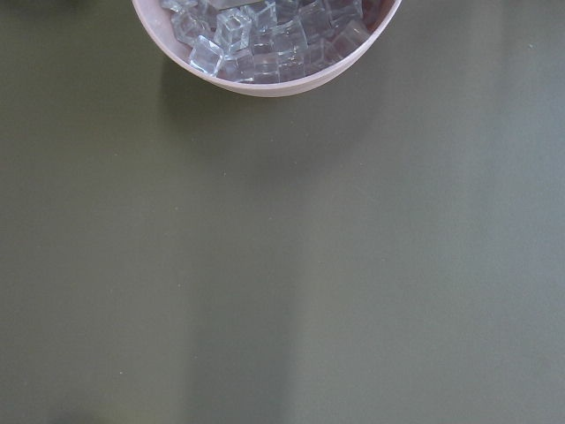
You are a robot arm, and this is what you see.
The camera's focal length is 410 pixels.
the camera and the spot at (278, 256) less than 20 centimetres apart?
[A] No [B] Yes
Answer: A
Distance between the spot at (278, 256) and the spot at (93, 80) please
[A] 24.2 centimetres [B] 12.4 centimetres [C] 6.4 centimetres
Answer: A
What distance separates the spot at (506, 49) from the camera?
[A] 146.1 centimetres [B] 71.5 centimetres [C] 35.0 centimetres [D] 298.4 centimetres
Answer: C
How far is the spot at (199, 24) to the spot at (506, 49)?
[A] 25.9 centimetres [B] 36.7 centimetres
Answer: A
